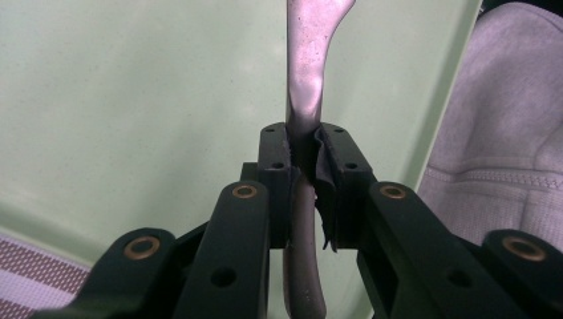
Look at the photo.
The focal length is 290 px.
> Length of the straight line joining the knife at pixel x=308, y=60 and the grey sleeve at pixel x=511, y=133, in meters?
~0.201 m
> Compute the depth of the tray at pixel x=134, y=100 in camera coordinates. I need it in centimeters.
~15.3 cm
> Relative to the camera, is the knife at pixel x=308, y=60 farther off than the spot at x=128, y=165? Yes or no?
no
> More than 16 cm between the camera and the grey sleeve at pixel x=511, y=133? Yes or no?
yes
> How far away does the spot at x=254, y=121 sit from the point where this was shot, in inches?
~6.8 in
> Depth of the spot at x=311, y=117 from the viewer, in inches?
~3.9 in
